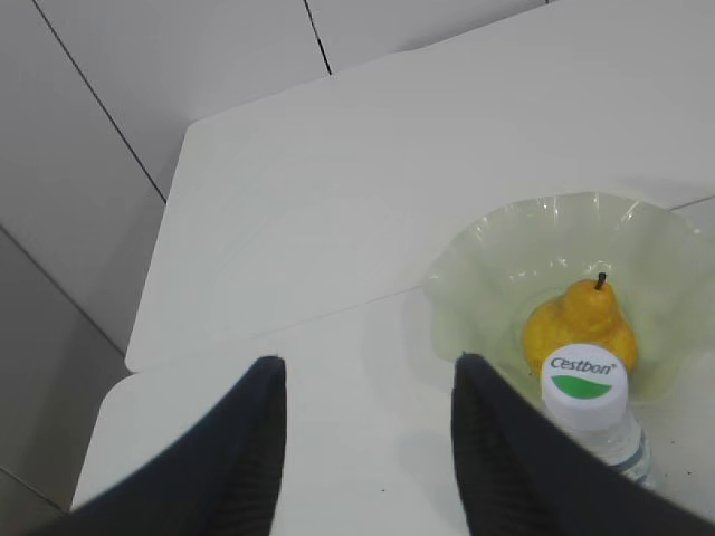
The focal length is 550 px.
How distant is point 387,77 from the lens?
919 mm

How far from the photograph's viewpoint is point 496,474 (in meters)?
0.09

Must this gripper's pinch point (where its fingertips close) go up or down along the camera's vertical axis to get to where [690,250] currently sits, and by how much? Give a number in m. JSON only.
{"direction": "up", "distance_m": 0.031}

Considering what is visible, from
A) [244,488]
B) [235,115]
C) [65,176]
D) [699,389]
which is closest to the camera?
[244,488]

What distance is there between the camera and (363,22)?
0.96 metres

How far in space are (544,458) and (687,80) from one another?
729 mm

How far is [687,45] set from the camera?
0.72m

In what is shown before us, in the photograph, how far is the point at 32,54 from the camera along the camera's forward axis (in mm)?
912

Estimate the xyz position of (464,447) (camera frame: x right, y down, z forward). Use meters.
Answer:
(0.021, 0.039, 0.108)

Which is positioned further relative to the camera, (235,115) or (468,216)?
(235,115)

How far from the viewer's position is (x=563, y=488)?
7.1 cm

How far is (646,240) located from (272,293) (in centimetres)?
36.0

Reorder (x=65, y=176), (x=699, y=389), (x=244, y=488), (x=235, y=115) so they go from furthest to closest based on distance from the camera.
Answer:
(x=65, y=176) → (x=235, y=115) → (x=699, y=389) → (x=244, y=488)

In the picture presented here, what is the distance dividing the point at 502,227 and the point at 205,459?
1.451 ft

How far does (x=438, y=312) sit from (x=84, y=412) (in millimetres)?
1059

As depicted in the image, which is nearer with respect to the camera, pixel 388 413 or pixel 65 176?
pixel 388 413

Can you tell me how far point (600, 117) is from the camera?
659 millimetres

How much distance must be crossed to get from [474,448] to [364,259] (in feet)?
1.60

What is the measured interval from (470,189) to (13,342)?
93.3 centimetres

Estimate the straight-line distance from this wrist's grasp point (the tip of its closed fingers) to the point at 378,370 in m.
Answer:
0.36

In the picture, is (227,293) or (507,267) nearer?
(507,267)

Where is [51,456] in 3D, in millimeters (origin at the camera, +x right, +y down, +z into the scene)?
(-594, 399, 1075)

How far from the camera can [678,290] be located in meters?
0.41

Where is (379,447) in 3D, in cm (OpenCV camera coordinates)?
(1.6, 14.9, 41.8)

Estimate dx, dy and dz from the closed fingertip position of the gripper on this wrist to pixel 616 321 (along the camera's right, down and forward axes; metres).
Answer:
(0.168, 0.015, 0.244)

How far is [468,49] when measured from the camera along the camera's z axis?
35.74 inches

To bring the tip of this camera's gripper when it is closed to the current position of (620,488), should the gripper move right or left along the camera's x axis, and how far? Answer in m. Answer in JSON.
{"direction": "right", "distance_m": 0.031}
